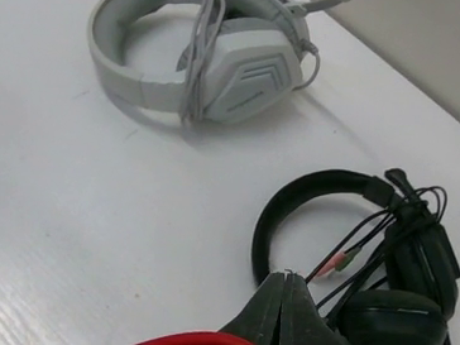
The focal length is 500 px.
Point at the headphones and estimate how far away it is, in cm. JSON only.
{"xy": [249, 43], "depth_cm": 42.8}
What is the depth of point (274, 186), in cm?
47.9
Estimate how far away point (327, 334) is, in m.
0.097
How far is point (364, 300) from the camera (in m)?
0.370
